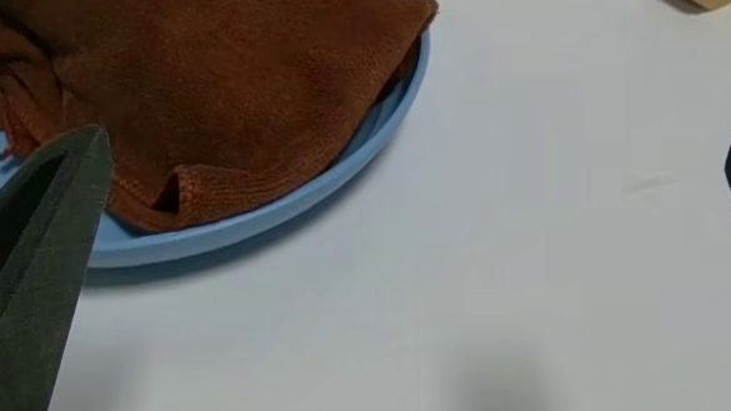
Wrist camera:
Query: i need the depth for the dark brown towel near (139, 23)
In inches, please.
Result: 9.3 inches
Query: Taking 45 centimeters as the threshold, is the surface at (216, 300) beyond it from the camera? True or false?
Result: false
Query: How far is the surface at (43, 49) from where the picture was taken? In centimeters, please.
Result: 26.5 centimeters
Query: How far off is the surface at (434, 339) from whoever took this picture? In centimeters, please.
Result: 22.4 centimeters
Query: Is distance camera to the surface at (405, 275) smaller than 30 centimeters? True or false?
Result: true
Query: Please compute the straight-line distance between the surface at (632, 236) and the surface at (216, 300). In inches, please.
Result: 5.0 inches
